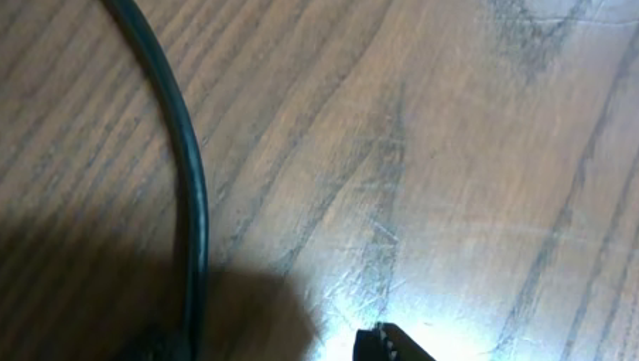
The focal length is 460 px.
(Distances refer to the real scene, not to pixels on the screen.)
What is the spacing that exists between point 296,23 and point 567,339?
0.119 metres

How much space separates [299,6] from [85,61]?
5.6cm

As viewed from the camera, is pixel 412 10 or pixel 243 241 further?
pixel 412 10

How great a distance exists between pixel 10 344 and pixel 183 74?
0.069 m

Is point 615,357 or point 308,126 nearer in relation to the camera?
point 308,126

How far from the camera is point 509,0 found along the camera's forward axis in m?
0.150

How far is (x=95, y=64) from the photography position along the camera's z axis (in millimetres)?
100

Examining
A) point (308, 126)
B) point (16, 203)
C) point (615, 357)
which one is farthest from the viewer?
point (615, 357)

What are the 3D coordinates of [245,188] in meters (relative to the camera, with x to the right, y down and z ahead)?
(-0.018, 0.002, 0.109)

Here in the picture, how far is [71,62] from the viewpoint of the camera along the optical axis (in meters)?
0.098

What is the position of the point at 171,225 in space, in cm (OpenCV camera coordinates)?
(-3.4, 1.0, 10.2)

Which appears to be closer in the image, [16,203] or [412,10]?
[16,203]

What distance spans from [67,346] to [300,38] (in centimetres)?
9.1

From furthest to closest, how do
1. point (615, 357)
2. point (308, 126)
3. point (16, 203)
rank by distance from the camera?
point (615, 357) > point (308, 126) > point (16, 203)

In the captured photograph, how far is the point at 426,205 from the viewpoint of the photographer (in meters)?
0.128

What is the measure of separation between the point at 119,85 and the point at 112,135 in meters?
0.012

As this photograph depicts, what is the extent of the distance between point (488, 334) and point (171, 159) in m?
0.097

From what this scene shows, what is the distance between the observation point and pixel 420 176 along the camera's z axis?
0.129 meters

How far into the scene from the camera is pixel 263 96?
0.376 ft

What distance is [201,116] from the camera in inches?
4.24

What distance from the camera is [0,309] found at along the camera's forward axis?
8.6 centimetres

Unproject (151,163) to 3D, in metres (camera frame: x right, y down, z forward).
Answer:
(-0.038, -0.004, 0.102)

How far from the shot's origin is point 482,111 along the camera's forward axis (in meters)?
0.140
